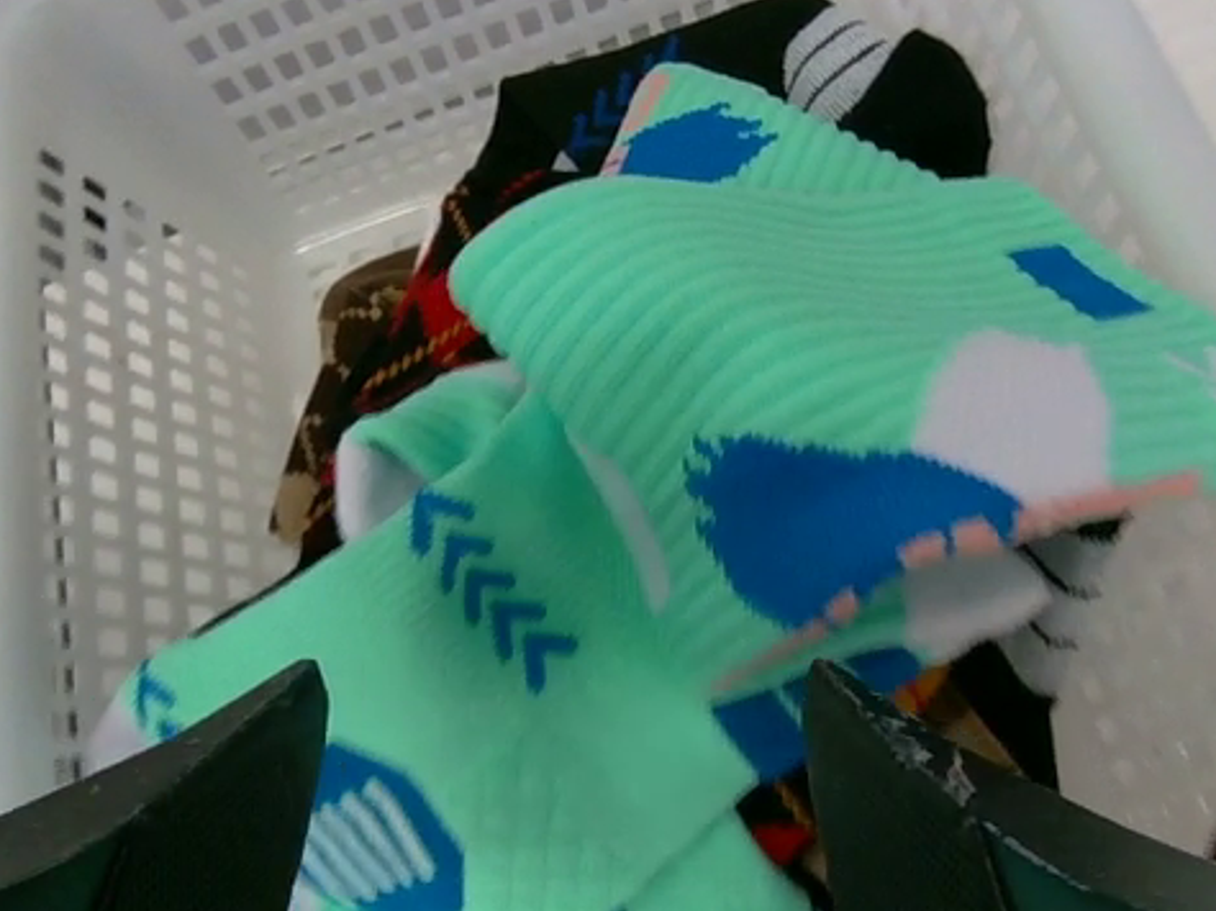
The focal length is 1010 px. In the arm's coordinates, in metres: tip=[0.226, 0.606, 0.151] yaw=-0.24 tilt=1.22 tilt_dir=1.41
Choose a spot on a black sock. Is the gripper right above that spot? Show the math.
Black sock: pixel (870, 75)
Where the gripper would land: (618, 733)
Error right in the picture ≈ 0.062 m
Error up in the picture ≈ 0.158 m
Picture right, in the arm's axes = (cos(yaw), sin(yaw)) = (cos(-0.24), sin(-0.24)) = (0.971, -0.238)
Picture up, in the arm's axes = (-sin(yaw), cos(yaw)) = (0.238, 0.971)
Move = error right × picture right + error up × picture up = 0.062 × (0.971, -0.238) + 0.158 × (0.238, 0.971) = (0.098, 0.139) m
Goal = tip + move = (0.226, 0.606) + (0.098, 0.139) = (0.324, 0.745) m
Length of the move = √(0.098² + 0.139²) = 0.170 m
Lined up (within 0.02 m)? 0.170 ≥ 0.02, so no
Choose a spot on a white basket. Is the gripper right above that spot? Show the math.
White basket: pixel (152, 306)
Where the gripper would land: (618, 733)
Error right in the picture ≈ -0.143 m
Error up in the picture ≈ 0.133 m
Picture right, in the arm's axes = (cos(yaw), sin(yaw)) = (cos(-0.24), sin(-0.24)) = (0.971, -0.238)
Picture up, in the arm's axes = (-sin(yaw), cos(yaw)) = (0.238, 0.971)
Move = error right × picture right + error up × picture up = -0.143 × (0.971, -0.238) + 0.133 × (0.238, 0.971) = (-0.107, 0.163) m
Goal = tip + move = (0.226, 0.606) + (-0.107, 0.163) = (0.119, 0.769) m
Length of the move = √((-0.107)² + 0.163²) = 0.195 m
Lined up (within 0.02 m)? 0.195 ≥ 0.02, so no
